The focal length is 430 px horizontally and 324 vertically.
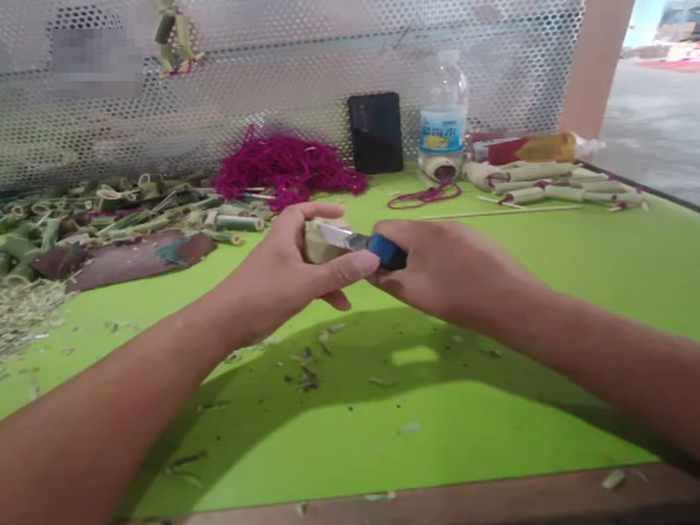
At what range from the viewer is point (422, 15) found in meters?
0.588

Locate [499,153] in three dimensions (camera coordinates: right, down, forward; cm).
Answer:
(23.2, -22.8, 68.9)

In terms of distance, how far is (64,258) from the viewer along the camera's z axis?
47.1 centimetres

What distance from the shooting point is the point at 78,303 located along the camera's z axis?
43.2 centimetres

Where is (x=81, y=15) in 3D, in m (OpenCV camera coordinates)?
(-0.721, -0.877, 0.927)

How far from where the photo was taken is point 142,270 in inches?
18.95

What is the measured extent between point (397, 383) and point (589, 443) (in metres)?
0.110

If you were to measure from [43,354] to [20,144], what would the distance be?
793mm

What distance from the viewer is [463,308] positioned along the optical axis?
0.292 meters

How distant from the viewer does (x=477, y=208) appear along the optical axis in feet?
1.951

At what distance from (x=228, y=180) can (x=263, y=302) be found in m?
0.398

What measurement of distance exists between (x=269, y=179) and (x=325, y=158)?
9.8 centimetres

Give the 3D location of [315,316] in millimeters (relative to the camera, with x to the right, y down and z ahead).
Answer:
(-32, 61, 409)

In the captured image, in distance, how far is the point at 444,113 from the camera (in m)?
0.633

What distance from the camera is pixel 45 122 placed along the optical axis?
91.3 cm

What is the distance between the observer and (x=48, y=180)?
0.680m

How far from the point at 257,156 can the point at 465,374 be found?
0.458m
